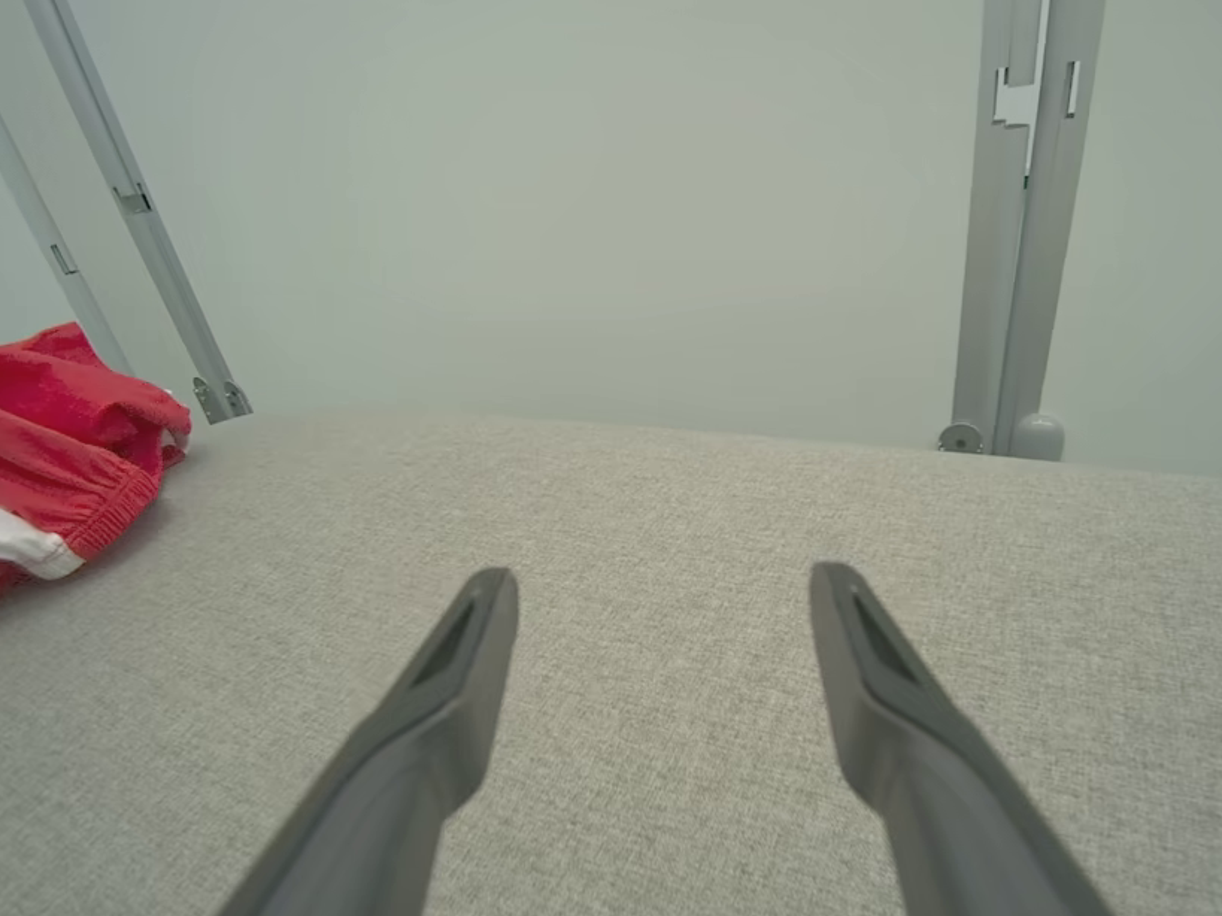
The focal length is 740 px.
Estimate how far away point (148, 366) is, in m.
0.962
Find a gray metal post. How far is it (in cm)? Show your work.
Location: (1022, 220)
Edges: (967, 218), (1071, 228)
Size in the image = sqrt((1071 - 967)^2 + (228 - 218)^2) = 104 px
True size: about 7.2 cm
Distance from the camera = focal length * true size / size in the image = 740 * 7.2 / 104 = 51.2 cm
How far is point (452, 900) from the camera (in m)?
0.187
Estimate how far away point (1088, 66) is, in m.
0.474
